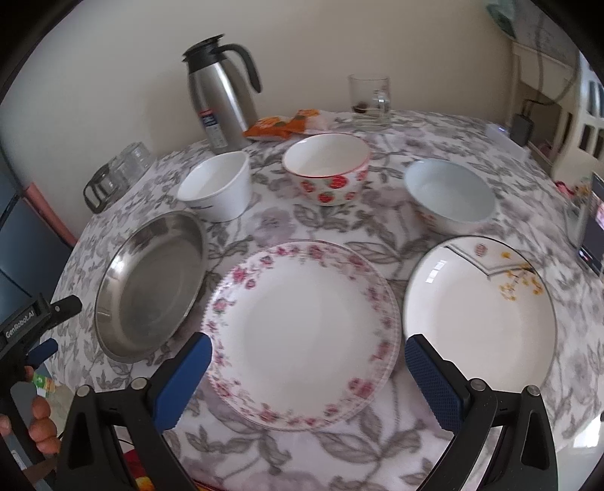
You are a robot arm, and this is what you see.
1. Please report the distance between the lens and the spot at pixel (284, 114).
~51.5 cm
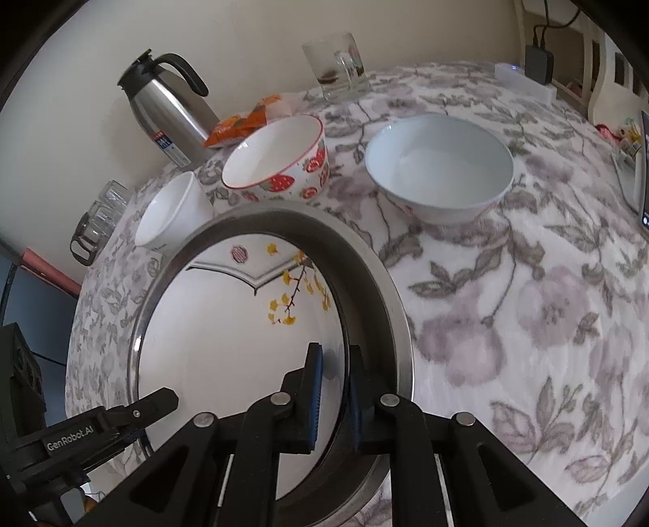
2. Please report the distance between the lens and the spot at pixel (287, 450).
~6.5 cm
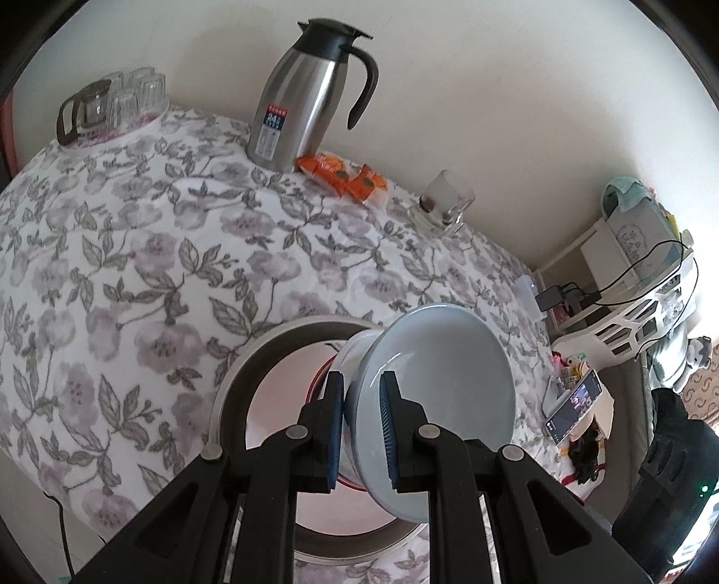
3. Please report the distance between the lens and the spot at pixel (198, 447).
~20.3 cm
